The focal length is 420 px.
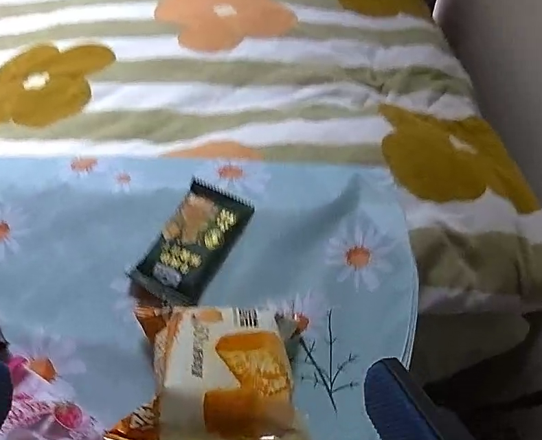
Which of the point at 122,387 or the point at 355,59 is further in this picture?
the point at 355,59

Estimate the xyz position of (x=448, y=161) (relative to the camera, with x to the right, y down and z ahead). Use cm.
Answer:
(24.0, -7.8, 52.9)

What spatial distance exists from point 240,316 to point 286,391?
55 mm

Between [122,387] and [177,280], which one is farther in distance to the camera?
[177,280]

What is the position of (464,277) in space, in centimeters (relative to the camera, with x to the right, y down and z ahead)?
(23.6, 6.4, 46.7)

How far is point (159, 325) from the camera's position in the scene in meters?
0.240

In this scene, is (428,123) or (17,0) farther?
(17,0)

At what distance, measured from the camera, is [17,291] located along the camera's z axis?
10.42 inches

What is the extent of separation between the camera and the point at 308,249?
308 millimetres

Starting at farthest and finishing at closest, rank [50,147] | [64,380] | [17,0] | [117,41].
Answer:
[17,0] → [117,41] → [50,147] → [64,380]

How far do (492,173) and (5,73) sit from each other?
2.816 ft

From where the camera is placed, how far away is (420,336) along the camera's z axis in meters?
0.530

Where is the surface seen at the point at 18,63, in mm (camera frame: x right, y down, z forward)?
(-486, -326, 692)

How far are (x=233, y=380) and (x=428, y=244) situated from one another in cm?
35.7

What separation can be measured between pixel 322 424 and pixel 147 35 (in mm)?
747

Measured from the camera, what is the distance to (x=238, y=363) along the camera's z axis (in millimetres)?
194

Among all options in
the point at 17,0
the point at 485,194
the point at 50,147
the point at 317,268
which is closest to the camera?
the point at 317,268

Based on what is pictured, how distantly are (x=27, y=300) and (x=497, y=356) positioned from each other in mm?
710

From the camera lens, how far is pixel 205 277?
0.284 m

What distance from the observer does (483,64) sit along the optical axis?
89.1cm

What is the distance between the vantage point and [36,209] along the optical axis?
1.004ft

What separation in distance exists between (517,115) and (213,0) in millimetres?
683

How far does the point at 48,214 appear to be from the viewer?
0.305m
